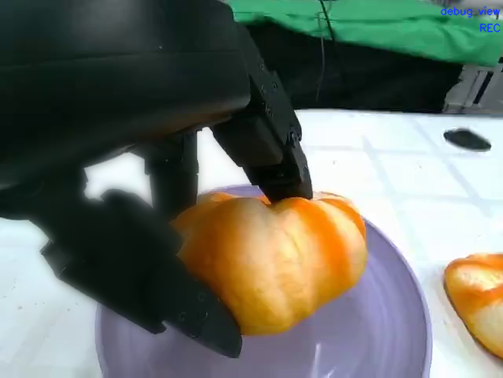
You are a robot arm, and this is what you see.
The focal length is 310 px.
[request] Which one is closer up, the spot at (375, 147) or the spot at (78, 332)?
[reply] the spot at (78, 332)
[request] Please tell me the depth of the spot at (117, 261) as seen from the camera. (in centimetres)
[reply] 8.4cm
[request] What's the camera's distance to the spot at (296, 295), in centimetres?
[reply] 11.2cm
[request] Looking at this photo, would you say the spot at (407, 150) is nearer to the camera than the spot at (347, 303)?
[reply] no
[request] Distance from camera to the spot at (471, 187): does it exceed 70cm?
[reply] no
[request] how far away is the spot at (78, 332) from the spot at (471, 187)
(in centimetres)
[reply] 38.0cm
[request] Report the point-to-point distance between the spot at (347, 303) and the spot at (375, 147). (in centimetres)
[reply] 24.2cm
